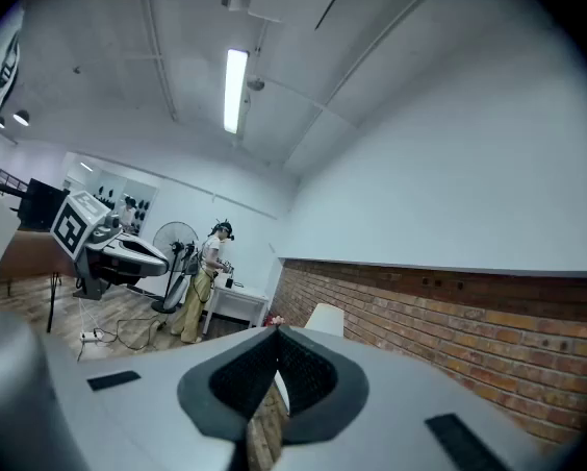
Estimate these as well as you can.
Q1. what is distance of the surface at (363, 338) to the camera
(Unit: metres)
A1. 0.870 m or so.

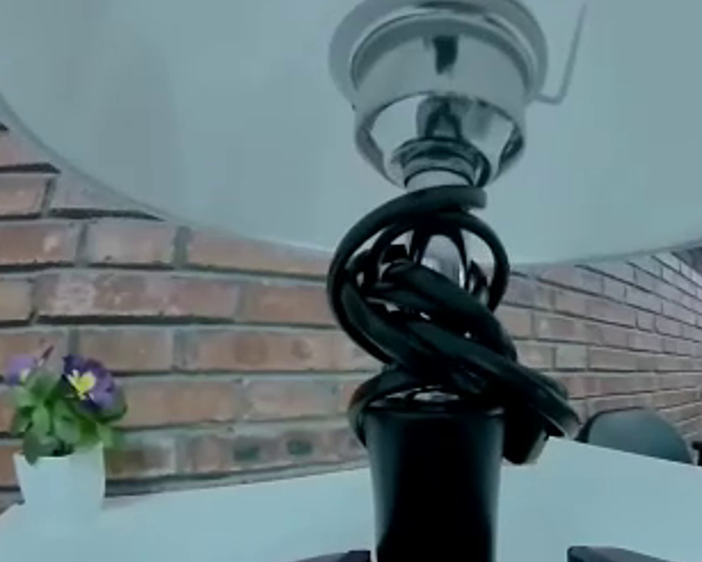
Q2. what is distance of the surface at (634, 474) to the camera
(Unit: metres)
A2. 0.281 m or so.

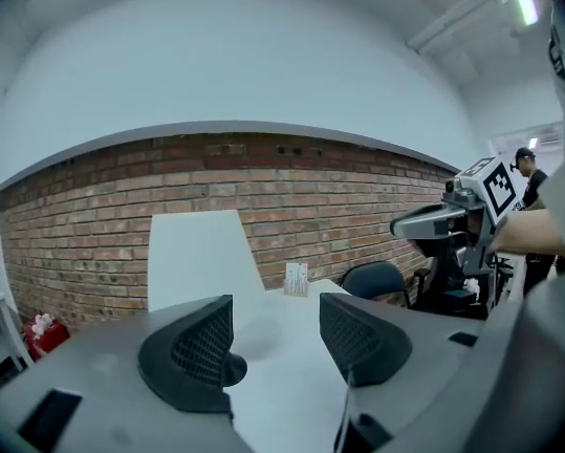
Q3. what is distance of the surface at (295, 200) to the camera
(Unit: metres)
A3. 0.690 m or so.

